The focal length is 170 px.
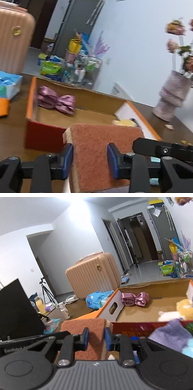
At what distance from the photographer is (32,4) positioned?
374.2 cm

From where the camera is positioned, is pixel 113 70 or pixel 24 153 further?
pixel 113 70

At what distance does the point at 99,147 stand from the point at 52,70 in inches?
108.55

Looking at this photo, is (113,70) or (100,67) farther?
(100,67)

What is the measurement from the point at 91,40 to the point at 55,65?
0.759m

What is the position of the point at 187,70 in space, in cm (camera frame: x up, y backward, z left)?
(11.9, -65.9, -39.7)

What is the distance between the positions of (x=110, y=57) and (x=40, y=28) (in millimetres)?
2974

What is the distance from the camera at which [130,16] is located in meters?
1.767

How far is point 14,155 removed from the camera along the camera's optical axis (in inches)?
10.67

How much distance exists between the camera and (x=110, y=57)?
78.79 inches

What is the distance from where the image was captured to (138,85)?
1.400 m

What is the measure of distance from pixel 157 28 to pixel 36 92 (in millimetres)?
1239

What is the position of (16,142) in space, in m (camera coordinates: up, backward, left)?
(-0.090, -0.301, 0.158)

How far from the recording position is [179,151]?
12.7 cm

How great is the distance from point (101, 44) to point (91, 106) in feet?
6.448

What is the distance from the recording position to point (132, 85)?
1.487 metres

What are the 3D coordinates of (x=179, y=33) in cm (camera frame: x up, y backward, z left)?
(21.9, -50.3, -28.2)

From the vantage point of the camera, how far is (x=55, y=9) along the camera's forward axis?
156.30 inches

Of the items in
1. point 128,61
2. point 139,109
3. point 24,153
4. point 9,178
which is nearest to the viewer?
point 9,178

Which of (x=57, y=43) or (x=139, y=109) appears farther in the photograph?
(x=57, y=43)

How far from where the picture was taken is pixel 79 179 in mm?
130

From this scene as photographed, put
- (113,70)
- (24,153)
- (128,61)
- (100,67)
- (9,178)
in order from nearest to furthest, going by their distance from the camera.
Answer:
(9,178)
(24,153)
(128,61)
(113,70)
(100,67)

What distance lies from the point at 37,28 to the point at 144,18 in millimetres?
3425
